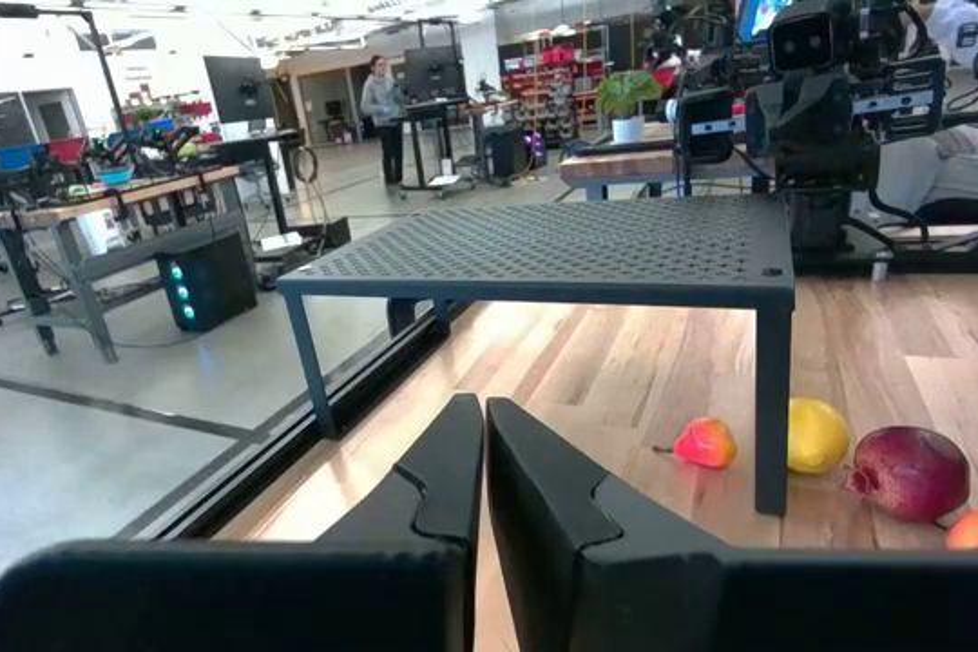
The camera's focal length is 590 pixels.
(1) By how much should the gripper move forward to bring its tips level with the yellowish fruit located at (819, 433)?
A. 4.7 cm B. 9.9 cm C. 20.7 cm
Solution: C
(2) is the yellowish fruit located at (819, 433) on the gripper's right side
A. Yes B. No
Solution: A
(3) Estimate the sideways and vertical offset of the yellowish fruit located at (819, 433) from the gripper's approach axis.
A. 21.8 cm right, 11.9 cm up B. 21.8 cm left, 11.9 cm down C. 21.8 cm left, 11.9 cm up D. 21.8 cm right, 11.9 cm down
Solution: D
